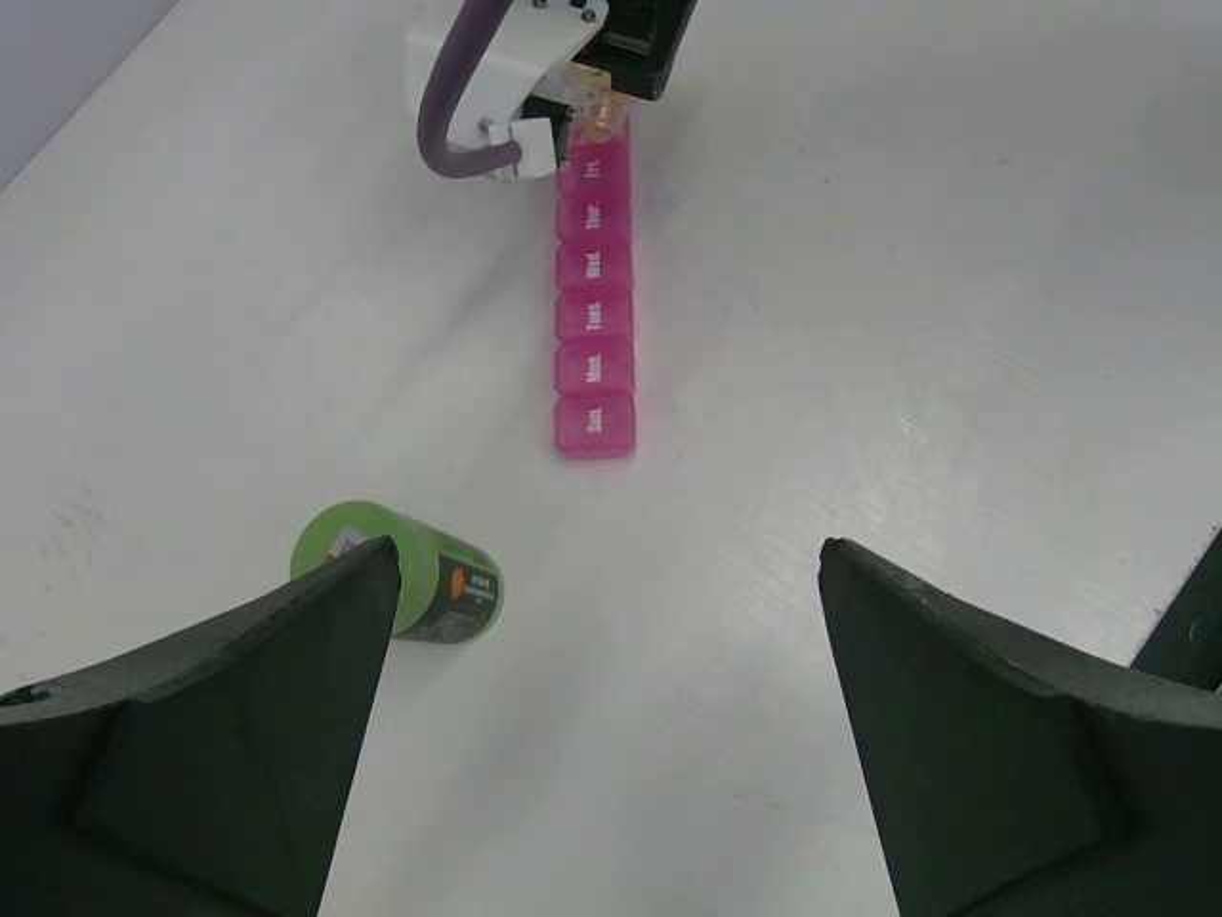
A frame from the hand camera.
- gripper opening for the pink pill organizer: 0.036 m
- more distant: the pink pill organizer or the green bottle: The pink pill organizer
